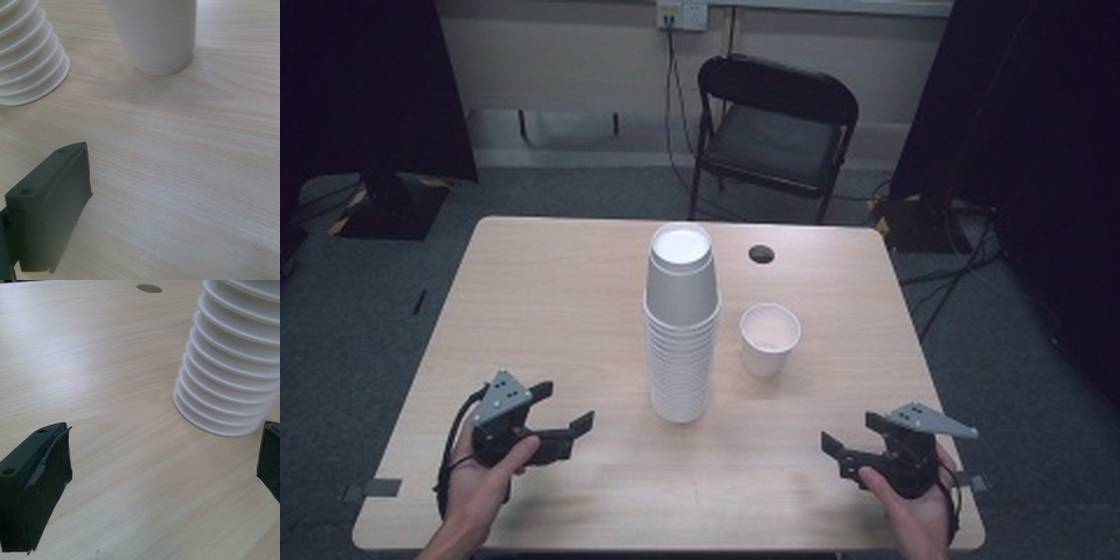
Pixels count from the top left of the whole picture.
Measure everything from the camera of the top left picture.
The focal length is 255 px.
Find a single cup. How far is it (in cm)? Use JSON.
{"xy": [160, 31], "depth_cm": 19.6}
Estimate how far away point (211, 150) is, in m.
0.18
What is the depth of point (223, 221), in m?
0.15
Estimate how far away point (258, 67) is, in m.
0.22
